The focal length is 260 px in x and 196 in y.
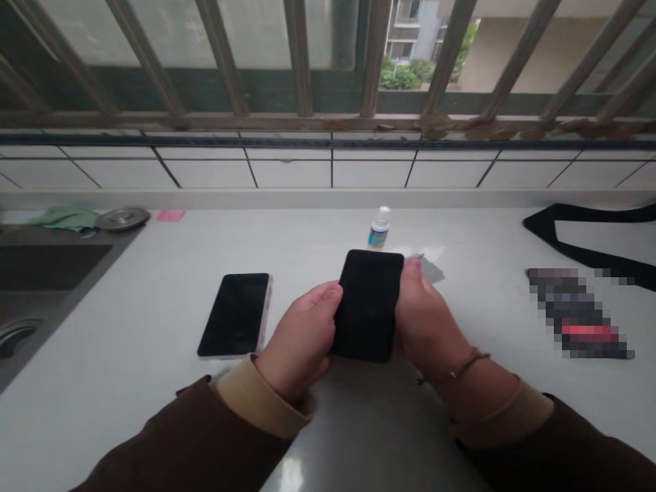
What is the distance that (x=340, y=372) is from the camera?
0.299 metres

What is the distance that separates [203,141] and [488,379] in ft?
1.812

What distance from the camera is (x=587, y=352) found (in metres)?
0.316

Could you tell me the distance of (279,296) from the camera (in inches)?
15.52

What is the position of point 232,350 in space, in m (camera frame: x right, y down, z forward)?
(-0.109, 0.161, 0.316)

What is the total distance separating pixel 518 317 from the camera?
13.97 inches

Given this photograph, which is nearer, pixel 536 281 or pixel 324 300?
pixel 324 300

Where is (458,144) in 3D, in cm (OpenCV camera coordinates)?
(22.5, -23.3, 42.6)

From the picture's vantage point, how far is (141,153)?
0.453 meters

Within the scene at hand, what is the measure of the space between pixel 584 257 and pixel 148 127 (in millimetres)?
787

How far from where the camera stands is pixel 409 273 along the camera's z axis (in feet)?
0.948

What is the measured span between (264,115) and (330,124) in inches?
4.14

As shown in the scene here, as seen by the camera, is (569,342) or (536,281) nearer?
(569,342)

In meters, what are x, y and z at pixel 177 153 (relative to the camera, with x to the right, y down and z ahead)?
(-0.258, -0.213, 0.453)

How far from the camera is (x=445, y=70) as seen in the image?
0.340 m

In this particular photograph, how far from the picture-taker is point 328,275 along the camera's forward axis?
41.8cm

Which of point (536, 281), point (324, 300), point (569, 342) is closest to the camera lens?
point (324, 300)

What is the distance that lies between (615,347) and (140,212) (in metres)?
0.791

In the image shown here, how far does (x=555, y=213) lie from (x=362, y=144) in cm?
43.6

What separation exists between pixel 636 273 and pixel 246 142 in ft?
2.310

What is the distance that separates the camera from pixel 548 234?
0.485 metres

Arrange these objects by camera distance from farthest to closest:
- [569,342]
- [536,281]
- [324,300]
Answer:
[536,281] → [569,342] → [324,300]
